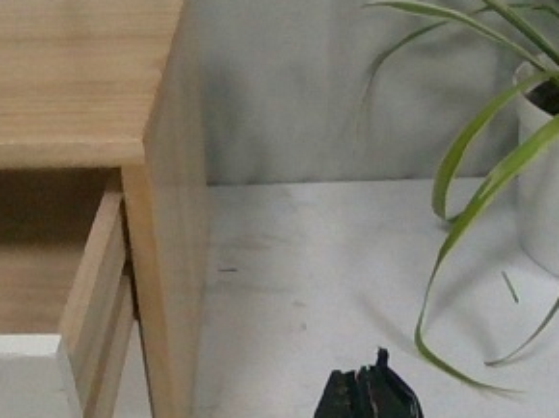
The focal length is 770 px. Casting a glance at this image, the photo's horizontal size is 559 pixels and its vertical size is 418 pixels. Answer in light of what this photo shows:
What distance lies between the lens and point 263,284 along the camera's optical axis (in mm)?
585

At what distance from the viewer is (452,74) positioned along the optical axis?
64.8 cm

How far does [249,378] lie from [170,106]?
0.638ft

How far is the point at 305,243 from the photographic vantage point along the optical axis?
63.0cm

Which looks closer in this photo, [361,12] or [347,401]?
[347,401]

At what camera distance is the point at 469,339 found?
52.9 centimetres

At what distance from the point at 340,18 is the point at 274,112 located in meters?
0.099

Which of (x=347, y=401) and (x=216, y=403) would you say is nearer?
(x=347, y=401)

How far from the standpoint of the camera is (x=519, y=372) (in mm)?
502

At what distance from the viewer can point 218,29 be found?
615 mm

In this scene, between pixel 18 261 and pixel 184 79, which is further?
pixel 184 79

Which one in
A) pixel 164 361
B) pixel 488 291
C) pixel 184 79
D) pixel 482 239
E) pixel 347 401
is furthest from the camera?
pixel 482 239

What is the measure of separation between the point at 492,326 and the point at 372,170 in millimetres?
211

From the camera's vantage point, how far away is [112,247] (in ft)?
1.014

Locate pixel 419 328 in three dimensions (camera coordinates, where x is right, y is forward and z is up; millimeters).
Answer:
(96, 529, -82)

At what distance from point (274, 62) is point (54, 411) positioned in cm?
44.8

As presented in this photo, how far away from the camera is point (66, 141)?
1.009ft

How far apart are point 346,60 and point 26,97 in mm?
344

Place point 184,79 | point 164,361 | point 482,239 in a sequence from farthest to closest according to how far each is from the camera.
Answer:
point 482,239 → point 184,79 → point 164,361

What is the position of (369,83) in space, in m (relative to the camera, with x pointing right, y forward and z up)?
(0.075, 0.649, 0.105)

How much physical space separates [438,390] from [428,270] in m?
0.129

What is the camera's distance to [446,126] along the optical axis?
678 mm

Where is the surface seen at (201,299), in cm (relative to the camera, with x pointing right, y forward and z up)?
(-5.6, 54.6, -6.5)
